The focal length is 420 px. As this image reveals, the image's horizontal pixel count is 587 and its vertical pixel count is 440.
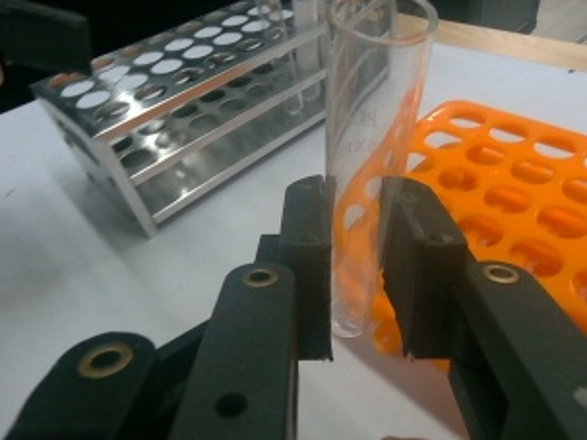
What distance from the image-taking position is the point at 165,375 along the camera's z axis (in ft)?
0.213

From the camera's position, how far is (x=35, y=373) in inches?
8.11

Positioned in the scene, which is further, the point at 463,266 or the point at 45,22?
the point at 45,22

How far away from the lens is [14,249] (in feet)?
0.904

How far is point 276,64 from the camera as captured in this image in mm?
288

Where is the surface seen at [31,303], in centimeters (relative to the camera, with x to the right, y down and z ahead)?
(-14.1, 4.5, 23.9)

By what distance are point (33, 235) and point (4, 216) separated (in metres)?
0.040

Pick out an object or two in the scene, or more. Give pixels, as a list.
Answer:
- clear glass test tube (370, 130)

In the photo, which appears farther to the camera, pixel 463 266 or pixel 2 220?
pixel 2 220

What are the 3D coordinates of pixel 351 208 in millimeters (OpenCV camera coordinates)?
(11, -2, 78)

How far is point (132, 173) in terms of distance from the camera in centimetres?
23.6

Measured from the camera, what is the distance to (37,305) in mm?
238

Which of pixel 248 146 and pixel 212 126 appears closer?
pixel 212 126

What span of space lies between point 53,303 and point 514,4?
192.9 centimetres

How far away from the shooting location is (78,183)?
1.042 ft

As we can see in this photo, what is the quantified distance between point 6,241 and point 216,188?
137mm

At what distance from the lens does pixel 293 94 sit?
0.935 feet

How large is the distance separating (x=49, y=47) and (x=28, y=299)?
0.137m
